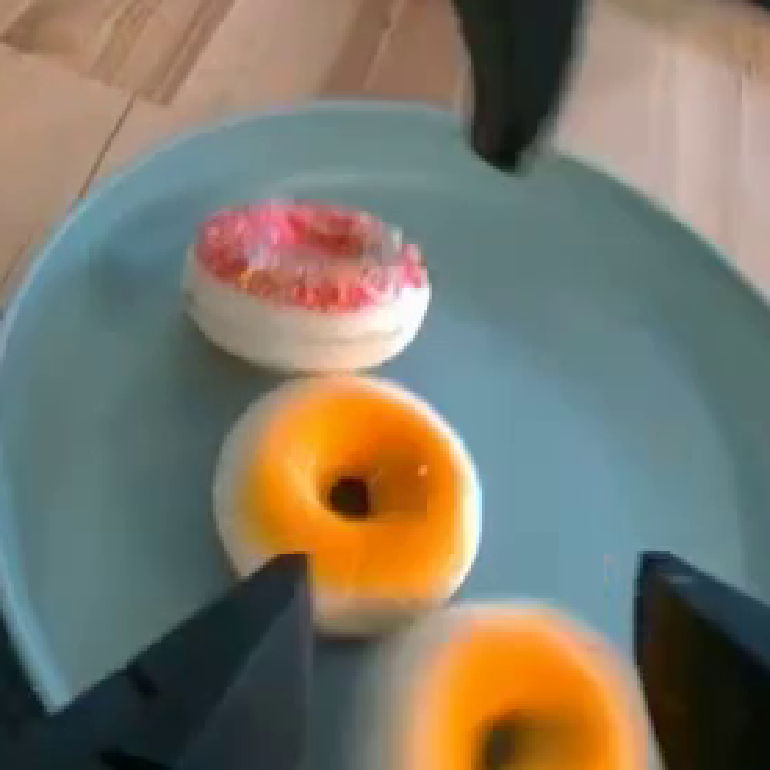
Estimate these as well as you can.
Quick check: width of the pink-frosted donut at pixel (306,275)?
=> Something like 4.6 cm.
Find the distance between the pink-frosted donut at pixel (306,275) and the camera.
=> Depth: 16.8 cm.
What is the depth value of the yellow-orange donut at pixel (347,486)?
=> 16.2 cm, roughly.
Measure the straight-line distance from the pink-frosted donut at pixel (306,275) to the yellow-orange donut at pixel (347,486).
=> I get 4.0 cm.
